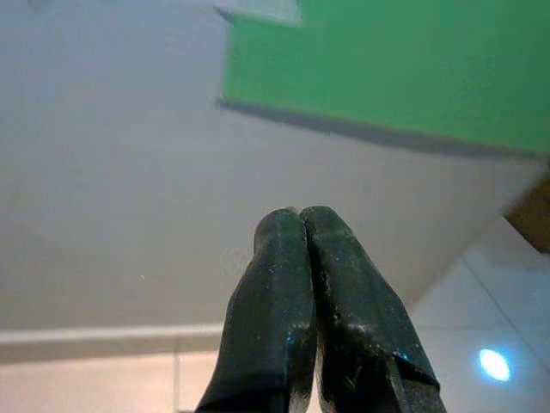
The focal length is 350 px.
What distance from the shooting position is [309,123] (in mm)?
463

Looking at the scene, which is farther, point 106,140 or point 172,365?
point 172,365

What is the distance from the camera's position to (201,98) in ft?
1.393

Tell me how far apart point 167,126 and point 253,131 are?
110 mm

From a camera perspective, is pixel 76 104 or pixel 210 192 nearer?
pixel 76 104

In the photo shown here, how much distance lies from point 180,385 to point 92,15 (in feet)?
2.409

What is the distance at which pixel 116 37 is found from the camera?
37.0cm

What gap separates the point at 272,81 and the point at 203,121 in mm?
102

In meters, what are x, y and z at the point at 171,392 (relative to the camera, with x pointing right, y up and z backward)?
(-0.227, -0.420, -0.762)

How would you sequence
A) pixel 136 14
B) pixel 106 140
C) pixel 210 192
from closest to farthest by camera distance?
1. pixel 136 14
2. pixel 106 140
3. pixel 210 192

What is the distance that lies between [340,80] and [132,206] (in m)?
0.344

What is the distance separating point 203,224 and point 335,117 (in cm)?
26.4

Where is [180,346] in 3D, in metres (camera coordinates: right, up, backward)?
(-0.219, -0.333, -0.800)

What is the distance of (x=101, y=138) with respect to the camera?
1.453 ft

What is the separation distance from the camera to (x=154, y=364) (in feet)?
2.609

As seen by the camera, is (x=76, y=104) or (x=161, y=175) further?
(x=161, y=175)

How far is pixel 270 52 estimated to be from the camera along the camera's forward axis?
39.8cm

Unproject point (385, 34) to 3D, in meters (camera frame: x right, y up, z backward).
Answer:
(0.127, 0.192, -0.399)

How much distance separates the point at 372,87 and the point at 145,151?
30.5 centimetres

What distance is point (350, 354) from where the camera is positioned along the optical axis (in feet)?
0.191

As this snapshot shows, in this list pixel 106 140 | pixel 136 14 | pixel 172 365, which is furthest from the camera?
pixel 172 365

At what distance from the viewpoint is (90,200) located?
50.1 cm

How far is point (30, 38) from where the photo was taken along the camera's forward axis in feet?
1.178
